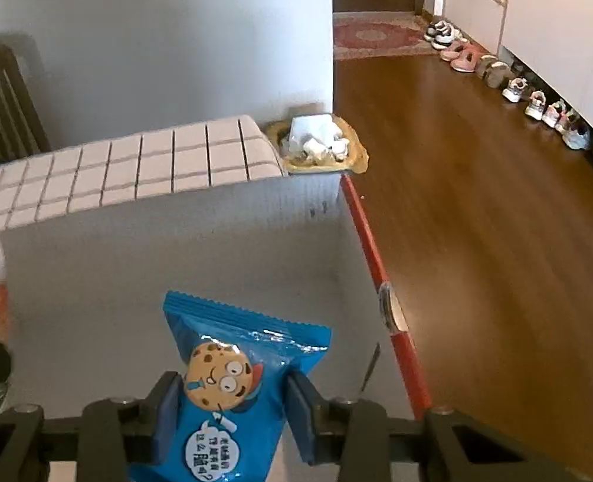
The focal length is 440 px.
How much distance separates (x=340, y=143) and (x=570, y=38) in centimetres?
131.5

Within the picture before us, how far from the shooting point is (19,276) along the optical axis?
0.28 meters

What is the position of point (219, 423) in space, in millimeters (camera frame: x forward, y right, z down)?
(125, -23, 56)

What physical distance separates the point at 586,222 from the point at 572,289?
1.242 ft

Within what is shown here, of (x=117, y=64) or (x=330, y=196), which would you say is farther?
(x=117, y=64)

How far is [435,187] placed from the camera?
1548 mm

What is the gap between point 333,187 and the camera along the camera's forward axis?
0.28 meters

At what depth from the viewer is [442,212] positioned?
4.803 feet

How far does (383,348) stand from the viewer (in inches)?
8.79

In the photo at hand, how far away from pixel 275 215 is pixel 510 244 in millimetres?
1314

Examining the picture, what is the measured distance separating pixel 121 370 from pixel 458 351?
1.03m

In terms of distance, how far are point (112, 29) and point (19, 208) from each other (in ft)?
2.40

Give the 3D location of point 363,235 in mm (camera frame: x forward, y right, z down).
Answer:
(246, 38, -4)

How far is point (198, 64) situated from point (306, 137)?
352mm

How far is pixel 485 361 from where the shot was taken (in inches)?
43.32

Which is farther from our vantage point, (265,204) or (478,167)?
(478,167)

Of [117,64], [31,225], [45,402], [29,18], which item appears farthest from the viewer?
[117,64]

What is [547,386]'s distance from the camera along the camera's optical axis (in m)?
1.04

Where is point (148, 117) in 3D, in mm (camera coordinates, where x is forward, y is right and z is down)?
(1160, -408, -357)

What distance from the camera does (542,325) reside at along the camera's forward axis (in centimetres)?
117.1

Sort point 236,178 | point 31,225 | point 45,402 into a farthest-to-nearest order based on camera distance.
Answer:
1. point 236,178
2. point 45,402
3. point 31,225

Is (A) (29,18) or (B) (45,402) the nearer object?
(B) (45,402)

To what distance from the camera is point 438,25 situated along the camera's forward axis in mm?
2330
